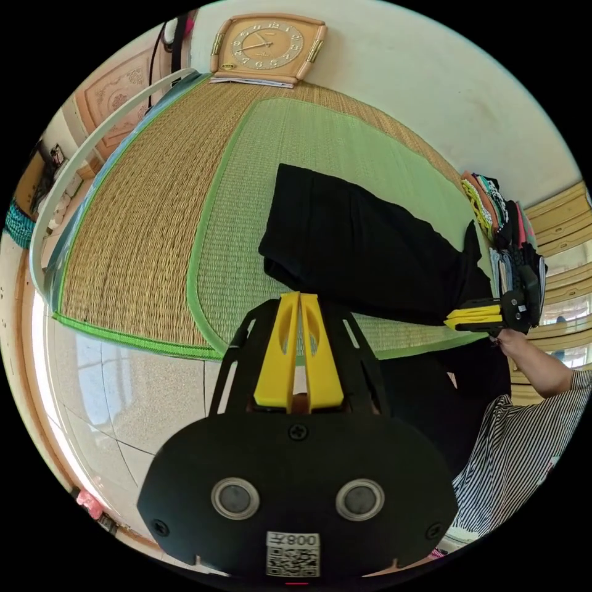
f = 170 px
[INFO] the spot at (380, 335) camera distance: 0.27 metres
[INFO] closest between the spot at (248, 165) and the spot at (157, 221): the spot at (157, 221)
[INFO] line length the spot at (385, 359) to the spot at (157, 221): 0.44 metres
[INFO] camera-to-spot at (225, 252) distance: 0.23 metres
